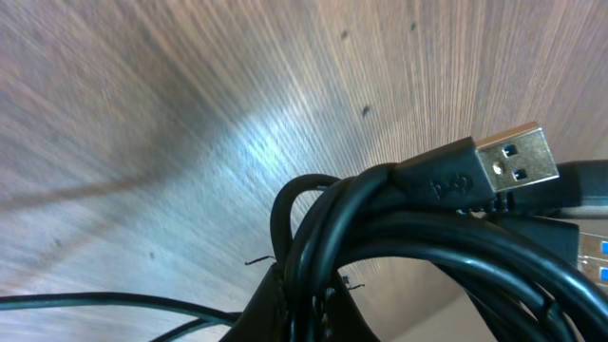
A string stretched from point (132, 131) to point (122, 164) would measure 1.9 centimeters.
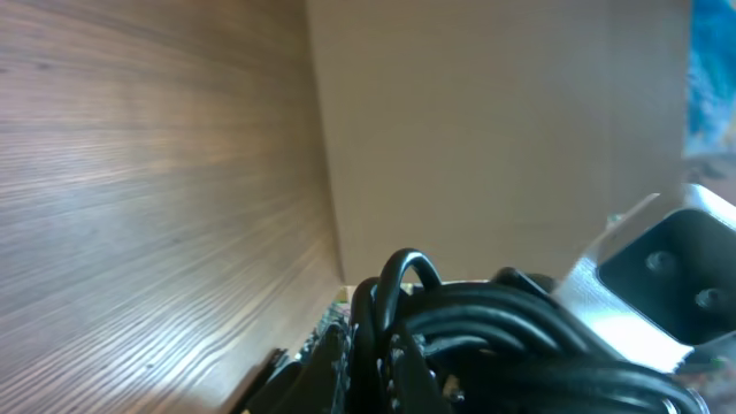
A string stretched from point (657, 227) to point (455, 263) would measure 85.7 centimeters.
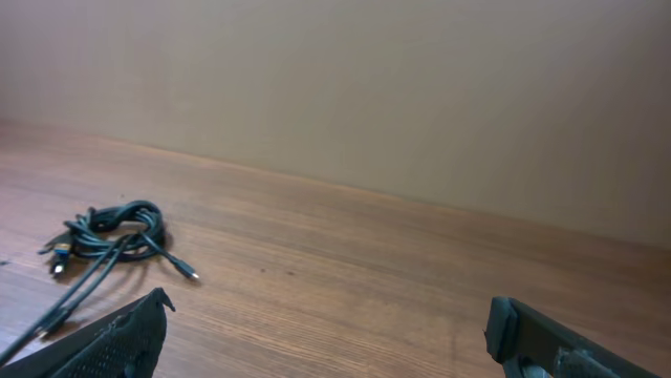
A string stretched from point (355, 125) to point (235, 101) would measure 23.3 centimeters.
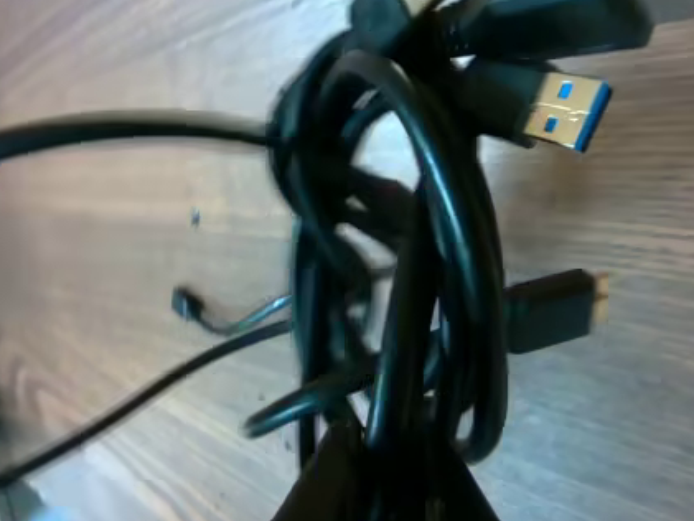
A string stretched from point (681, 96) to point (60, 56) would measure 42.6 centimeters.
